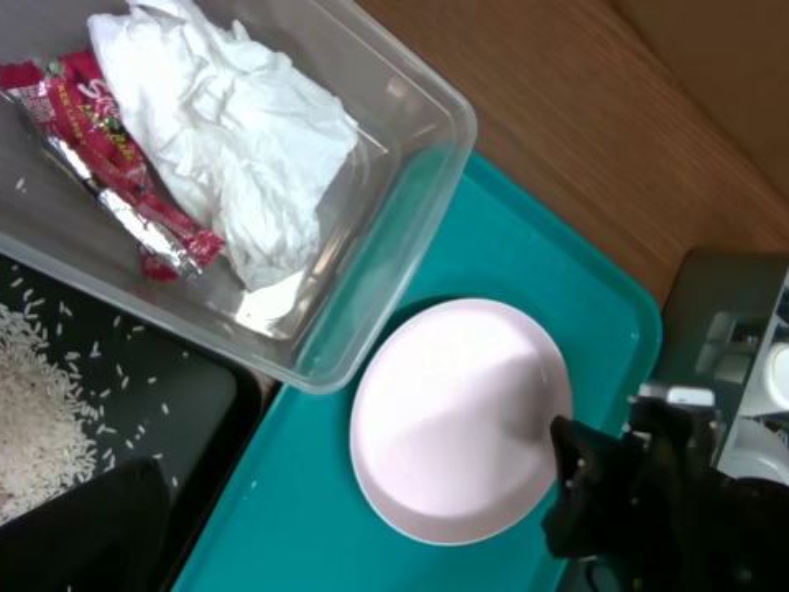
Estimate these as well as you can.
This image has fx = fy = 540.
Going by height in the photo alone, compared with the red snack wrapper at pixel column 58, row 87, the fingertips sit lower.
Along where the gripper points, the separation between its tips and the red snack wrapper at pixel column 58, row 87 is 8.6 inches.
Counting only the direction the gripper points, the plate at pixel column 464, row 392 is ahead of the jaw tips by 11.0 inches.
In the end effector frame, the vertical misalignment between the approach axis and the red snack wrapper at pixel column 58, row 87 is 1.9 inches up.
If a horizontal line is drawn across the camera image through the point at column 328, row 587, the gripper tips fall above it.
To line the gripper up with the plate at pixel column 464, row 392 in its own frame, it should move 1.2 inches to the right and 7.2 inches down.
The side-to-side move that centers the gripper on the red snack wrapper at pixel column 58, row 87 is 7.4 inches to the left.
